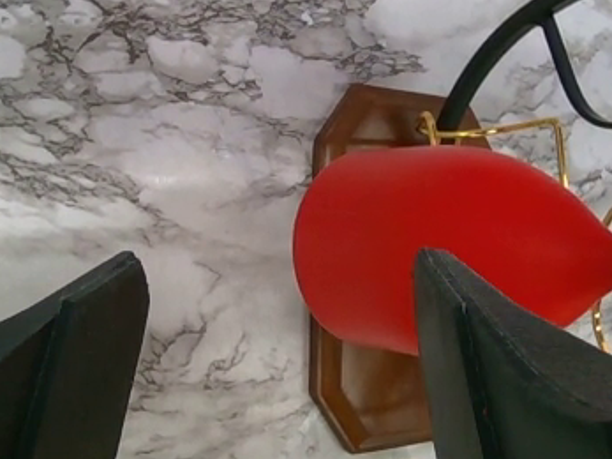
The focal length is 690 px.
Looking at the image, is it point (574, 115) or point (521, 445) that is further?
point (574, 115)

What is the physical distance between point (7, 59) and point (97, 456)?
0.849ft

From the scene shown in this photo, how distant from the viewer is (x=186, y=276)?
1.202 ft

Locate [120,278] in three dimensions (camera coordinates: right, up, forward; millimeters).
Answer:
(-34, -9, 128)

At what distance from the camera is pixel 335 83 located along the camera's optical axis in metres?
0.41

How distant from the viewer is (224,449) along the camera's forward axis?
37.8cm

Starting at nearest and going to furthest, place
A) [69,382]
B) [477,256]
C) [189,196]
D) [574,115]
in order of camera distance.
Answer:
[69,382], [477,256], [189,196], [574,115]

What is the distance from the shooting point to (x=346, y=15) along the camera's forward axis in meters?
0.41

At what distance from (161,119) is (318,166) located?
95 mm

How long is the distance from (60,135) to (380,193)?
6.91 inches

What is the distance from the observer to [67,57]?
0.34m

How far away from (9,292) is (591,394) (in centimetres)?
30.2

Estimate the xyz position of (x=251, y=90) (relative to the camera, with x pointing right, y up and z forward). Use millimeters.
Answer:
(-31, 78, 384)

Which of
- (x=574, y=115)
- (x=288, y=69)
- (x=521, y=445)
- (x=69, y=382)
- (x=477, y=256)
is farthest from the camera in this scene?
(x=574, y=115)

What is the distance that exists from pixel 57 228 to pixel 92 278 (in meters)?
0.22

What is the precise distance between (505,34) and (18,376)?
32.8 centimetres

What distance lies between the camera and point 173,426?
14.30 inches

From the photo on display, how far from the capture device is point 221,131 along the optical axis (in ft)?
1.23

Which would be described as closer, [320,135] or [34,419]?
[34,419]

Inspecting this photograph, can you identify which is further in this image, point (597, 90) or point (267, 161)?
point (597, 90)

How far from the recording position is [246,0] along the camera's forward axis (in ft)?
1.25

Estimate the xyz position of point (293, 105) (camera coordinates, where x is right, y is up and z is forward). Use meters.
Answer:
(-0.007, 0.072, 0.398)

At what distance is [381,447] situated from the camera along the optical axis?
1.376ft
